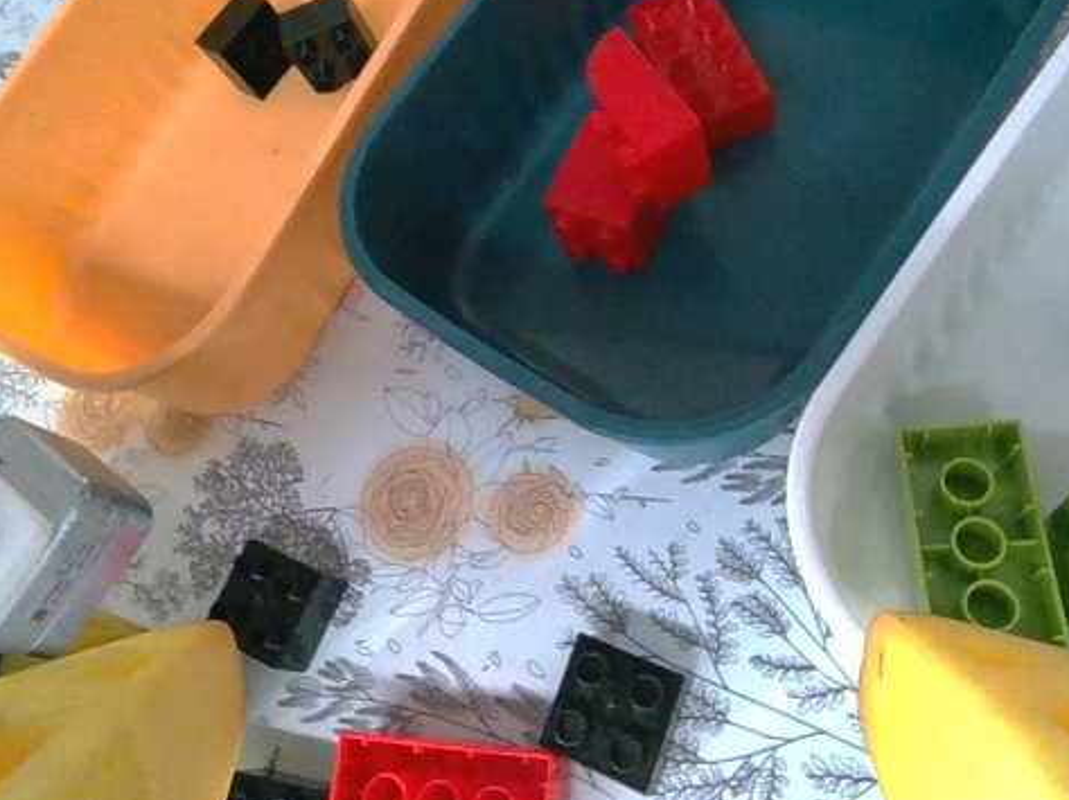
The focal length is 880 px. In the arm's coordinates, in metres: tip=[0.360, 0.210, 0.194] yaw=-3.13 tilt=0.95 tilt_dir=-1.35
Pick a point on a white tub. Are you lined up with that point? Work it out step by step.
White tub: pixel (873, 465)
Spot straight below the gripper: (726, 734)
Error right in the image ≈ 0.052 m
Error up in the image ≈ 0.069 m
Image right, in the arm's axes = (cos(yaw), sin(yaw)) = (cos(-3.13), sin(-3.13)) = (-1.000, -0.012)
Image up, in the arm's axes = (-sin(yaw), cos(yaw)) = (0.012, -1.000)
Move = error right · image right + error up · image up = 0.052 · (-1.000, -0.012) + 0.069 · (0.012, -1.000) = (-0.051, -0.070) m
Target = tip + move = (0.360, 0.210) + (-0.051, -0.070) = (0.309, 0.140) m
Distance to move = √((-0.051)² + (-0.070)²) = 0.087 m
Lined up (within 0.02 m)? 0.087 ≥ 0.02, so no
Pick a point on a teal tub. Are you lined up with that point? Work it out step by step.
Teal tub: pixel (806, 217)
Spot straight below the gripper: (726, 734)
Error right in the image ≈ 0.046 m
Error up in the image ≈ 0.159 m
Image right, in the arm's axes = (cos(yaw), sin(yaw)) = (cos(-3.13), sin(-3.13)) = (-1.000, -0.012)
Image up, in the arm's axes = (-sin(yaw), cos(yaw)) = (0.012, -1.000)
Move = error right · image right + error up · image up = 0.046 · (-1.000, -0.012) + 0.159 · (0.012, -1.000) = (-0.044, -0.160) m
Target = tip + move = (0.360, 0.210) + (-0.044, -0.160) = (0.316, 0.050) m
Distance to move = √((-0.044)² + (-0.160)²) = 0.166 m
Lined up (within 0.02 m)? 0.166 ≥ 0.02, so no
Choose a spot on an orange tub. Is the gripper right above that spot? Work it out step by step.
Orange tub: pixel (84, 273)
Spot straight below the gripper: (726, 734)
Error right in the image ≈ -0.251 m
Error up in the image ≈ 0.189 m
Image right, in the arm's axes = (cos(yaw), sin(yaw)) = (cos(-3.13), sin(-3.13)) = (-1.000, -0.012)
Image up, in the arm's axes = (-sin(yaw), cos(yaw)) = (0.012, -1.000)
Move = error right · image right + error up · image up = -0.251 · (-1.000, -0.012) + 0.189 · (0.012, -1.000) = (0.253, -0.186) m
Target = tip + move = (0.360, 0.210) + (0.253, -0.186) = (0.613, 0.024) m
Distance to move = √(0.253² + (-0.186)²) = 0.314 m
Lined up (within 0.02 m)? 0.314 ≥ 0.02, so no
